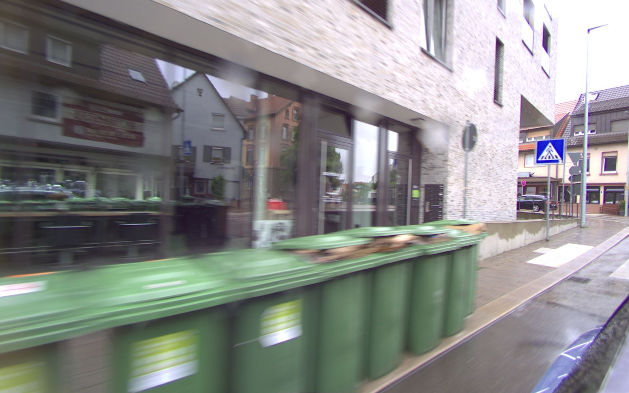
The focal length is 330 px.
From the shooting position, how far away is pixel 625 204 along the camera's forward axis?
28327mm

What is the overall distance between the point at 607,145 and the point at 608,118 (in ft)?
8.72

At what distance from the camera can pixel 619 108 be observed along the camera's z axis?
29826 millimetres

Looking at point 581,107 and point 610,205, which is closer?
point 610,205

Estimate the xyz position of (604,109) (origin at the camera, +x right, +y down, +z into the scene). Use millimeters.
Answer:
(27740, -7575, 30663)

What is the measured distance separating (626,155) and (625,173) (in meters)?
1.55

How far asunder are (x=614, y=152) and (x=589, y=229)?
25.1 metres

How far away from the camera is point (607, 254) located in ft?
24.4

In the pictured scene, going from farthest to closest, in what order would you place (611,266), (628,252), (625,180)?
(625,180) > (628,252) > (611,266)

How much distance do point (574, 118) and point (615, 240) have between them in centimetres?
3174

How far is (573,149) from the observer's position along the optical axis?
33.1m

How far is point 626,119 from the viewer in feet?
96.6

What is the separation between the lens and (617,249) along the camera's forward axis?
341 inches

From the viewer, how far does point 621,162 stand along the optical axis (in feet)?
95.4

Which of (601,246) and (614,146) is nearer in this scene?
(601,246)

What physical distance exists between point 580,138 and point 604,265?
33.8 metres

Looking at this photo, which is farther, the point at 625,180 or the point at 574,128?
the point at 574,128

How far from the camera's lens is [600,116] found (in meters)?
30.9

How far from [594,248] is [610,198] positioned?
94.7 ft

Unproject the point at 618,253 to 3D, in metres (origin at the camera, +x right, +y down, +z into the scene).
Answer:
(7.72, 1.47, 8.16)

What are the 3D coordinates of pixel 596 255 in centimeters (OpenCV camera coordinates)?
(684, 144, 778)

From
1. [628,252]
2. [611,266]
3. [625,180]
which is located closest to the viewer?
[611,266]

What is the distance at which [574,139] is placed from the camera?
33083 millimetres
